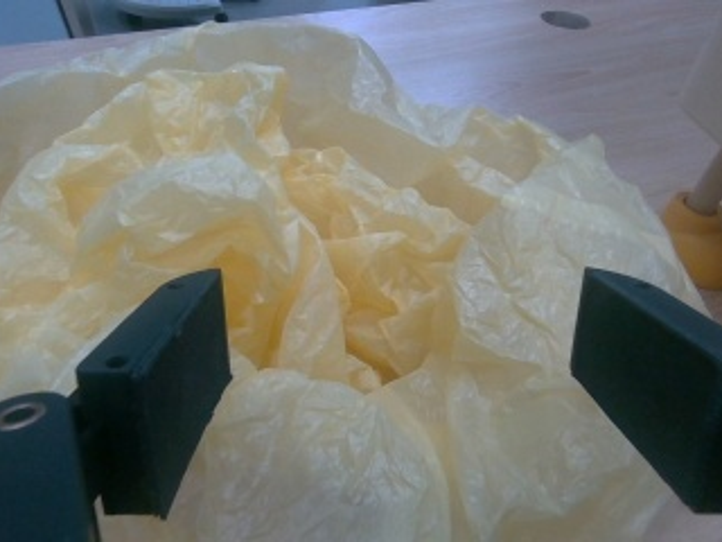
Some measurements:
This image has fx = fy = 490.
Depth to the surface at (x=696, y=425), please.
7.0 centimeters
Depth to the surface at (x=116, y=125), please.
18.5 centimeters
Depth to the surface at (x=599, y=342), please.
9.0 centimeters
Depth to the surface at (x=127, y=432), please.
6.3 centimeters
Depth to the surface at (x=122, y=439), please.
6.3 centimeters
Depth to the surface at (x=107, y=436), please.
6.3 centimeters
